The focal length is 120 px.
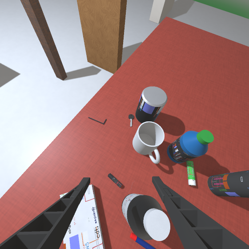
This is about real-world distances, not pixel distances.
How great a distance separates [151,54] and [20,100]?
4.344 feet

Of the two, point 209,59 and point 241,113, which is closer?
point 241,113

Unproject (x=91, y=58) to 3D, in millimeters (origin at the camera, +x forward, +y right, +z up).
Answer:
(1521, -407, 811)

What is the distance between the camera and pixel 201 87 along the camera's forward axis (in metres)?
0.55

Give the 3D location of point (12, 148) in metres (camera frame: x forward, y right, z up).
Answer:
(1.014, -0.917, -0.195)

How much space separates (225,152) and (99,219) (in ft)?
1.40

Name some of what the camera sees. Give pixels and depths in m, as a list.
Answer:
- box (85, 225): 0.266 m
- mug (150, 138): 0.399 m
- battery (114, 180): 0.325 m
- can (151, 104): 0.331 m
- bottle (151, 219): 0.151 m
- hex key (98, 121): 0.411 m

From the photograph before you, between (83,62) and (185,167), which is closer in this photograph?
(185,167)

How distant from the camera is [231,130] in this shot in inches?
17.80

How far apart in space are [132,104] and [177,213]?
1.319ft

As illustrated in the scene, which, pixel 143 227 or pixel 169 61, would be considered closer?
pixel 143 227

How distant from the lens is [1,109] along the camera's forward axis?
3.820 ft

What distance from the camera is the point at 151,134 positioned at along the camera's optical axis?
388 millimetres

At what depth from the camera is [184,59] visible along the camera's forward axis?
627mm

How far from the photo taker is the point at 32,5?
841mm

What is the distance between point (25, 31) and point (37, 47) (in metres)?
0.43

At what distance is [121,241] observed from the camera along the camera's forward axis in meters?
0.28

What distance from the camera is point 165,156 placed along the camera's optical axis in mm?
380
